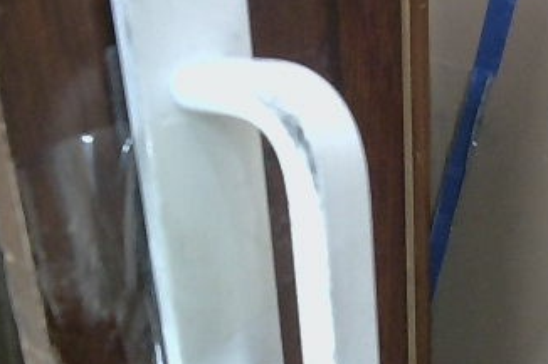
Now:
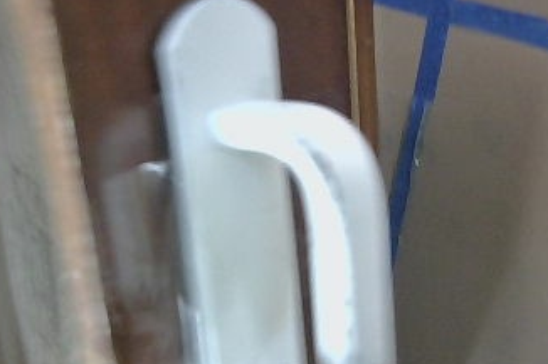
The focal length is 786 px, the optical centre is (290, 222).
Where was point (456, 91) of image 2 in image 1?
[525, 62]
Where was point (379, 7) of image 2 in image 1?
out of view
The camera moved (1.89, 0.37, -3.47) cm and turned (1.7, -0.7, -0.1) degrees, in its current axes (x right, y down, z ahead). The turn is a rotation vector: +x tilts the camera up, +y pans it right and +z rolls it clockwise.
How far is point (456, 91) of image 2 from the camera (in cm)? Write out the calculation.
Match in image 1: (525, 62)
Lens distortion: small
Without the rotation = (525, 62) rotated by (-1.7, 0.7, 0.1) degrees = (534, 86)
Disparity in x = 534 - 456 = 78 px
Pixels from centre = 534 - 290 = 244 px
Depth = (focal length * move right - pixels from centre * move ahead) / disparity = (786 * 1.89 - 244 * (-3.47)) / 78 = (1485.54 - (-846.68)) / 78 = 2332.22 / 78 = 29.9 cm
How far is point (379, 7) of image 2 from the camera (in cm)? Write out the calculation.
Match in image 1: out of view, so can't triangulate
Depth ~ 30.9 cm
